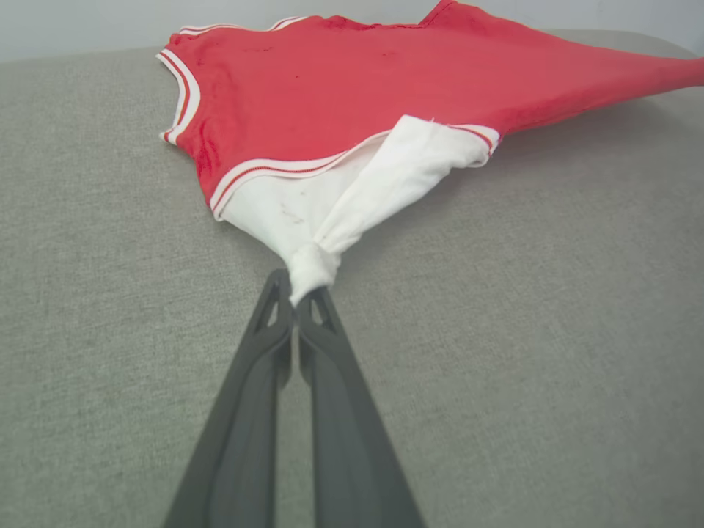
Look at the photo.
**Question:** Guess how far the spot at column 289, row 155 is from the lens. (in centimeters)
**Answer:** ~22.4cm

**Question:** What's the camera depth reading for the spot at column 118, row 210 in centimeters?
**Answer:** ~19.4cm

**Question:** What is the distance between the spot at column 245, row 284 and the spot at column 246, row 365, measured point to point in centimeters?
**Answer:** ~11.8cm

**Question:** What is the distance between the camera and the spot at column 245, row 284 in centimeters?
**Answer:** ~18.2cm

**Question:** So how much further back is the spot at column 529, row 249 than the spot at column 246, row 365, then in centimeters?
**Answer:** ~15.9cm

